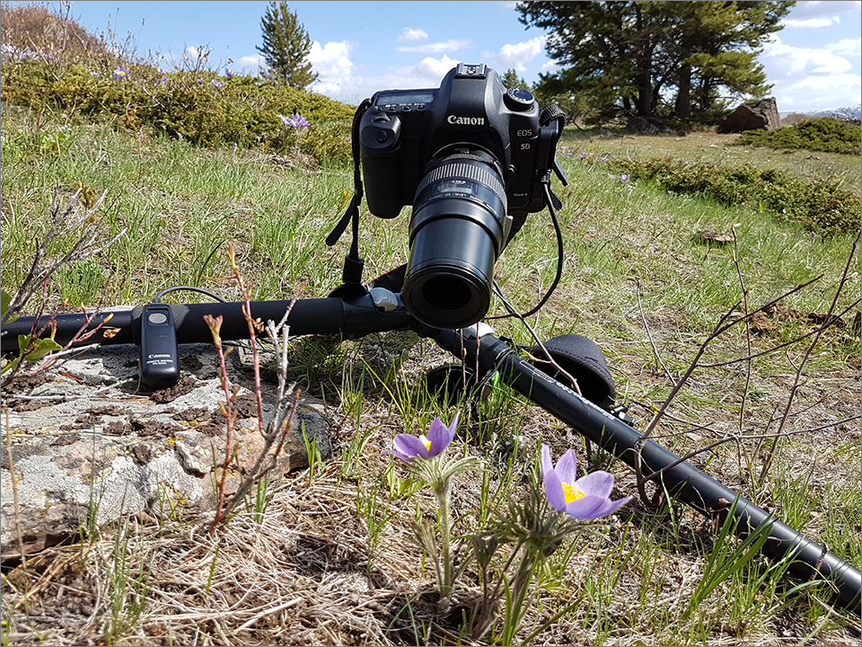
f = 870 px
Input: The canon dslr camera width?
[1] 13 cm [2] 7 cm [3] 25 cm [4] 4 cm
Output: [1] 13 cm
Input: How wide must the gripper open to fit around the camera lens? A rough figure will do.
Output: 6 cm
Input: Which has the lower depth value, the black cable at [559, 262] or the camera lens?
[1] the black cable [2] the camera lens
Output: [2] the camera lens
